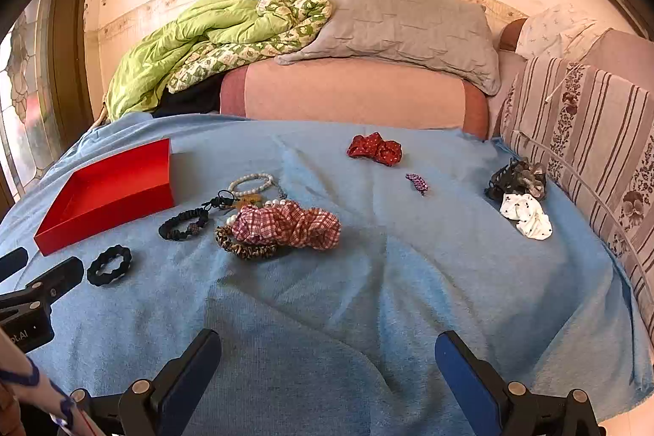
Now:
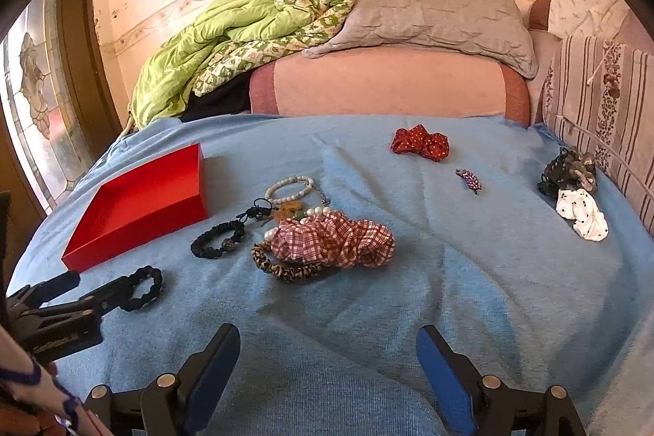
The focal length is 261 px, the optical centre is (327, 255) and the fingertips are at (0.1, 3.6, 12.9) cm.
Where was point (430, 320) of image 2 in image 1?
[371, 294]
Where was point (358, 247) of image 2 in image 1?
[308, 229]
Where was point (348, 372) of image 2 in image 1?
[297, 332]
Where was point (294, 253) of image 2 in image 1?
[252, 232]
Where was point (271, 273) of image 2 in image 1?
[231, 251]
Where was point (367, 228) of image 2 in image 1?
[317, 214]
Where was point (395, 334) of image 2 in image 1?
[339, 305]
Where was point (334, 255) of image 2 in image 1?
[287, 235]
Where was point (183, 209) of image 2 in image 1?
[151, 197]
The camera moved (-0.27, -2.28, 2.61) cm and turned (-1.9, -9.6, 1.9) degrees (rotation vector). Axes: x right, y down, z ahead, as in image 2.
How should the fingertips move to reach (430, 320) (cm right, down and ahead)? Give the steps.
Match in image 1: (371, 294)
Lens distortion: too large to triangulate
Depth by eye ≈ 17.0 cm
Right of the camera ≈ 7.2 cm
Down from the camera ≈ 4.5 cm
Offset = (right, down, depth) − fingertips = (7.2, 4.5, 17.0) − (0.1, 3.6, 12.9) = (7.1, 0.9, 4.1) cm
Would the fingertips close on that exact spot? no
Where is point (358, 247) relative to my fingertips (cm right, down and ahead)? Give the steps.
Match in image 1: (308, 229)
Lens distortion: small
With the camera's turn undone = (308, 229) rotated by (1.9, 9.6, -1.9) degrees = (351, 220)
Disparity in y = 220 − 247 = -27 px
Pixels from centre = 220 − 255 = -35 px
Depth = (focal length × move down − pixels from centre × move ahead) / disparity = (261 × (-2.28) − (-35) × 2.61) / (-27) = (-595.08 − (-91.35)) / (-27) = -503.73 / (-27) = 18.7 cm
Right of the camera = (x − centre x) × depth / focal length = (358 − 327) × 18.7 / 261 = 2.2 cm
Down from the camera = (y − centre y) × depth / focal length = (247 − 255) × 18.7 / 261 = -0.6 cm
Offset = (right, down, depth) − fingertips = (2.2, -0.6, 18.7) − (0.1, 3.6, 12.9) = (2.1, -4.2, 5.8) cm
Would the fingertips close on that exact spot? no
